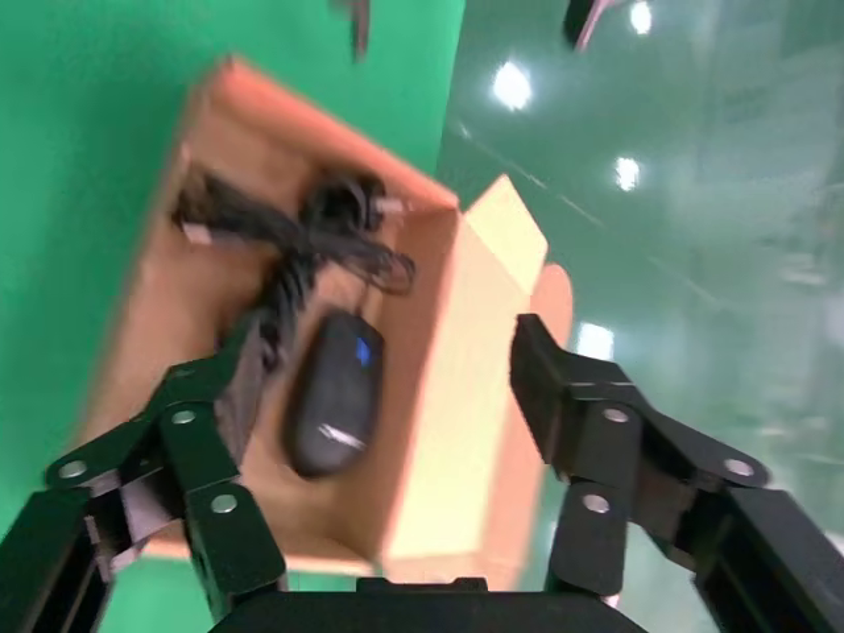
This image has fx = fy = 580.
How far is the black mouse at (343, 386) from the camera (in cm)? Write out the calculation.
Real size ≈ 10.6 cm
Endpoints: (307, 477), (368, 324)
Apparent size = sqrt((368 - 307)^2 + (477 - 324)^2) = 165 px
Distance = focal length * real size / apparent size = 580 * 10.6 / 165 = 37.3 cm
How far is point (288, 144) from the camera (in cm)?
34.6
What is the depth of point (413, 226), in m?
0.40
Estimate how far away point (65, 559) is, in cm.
8.3
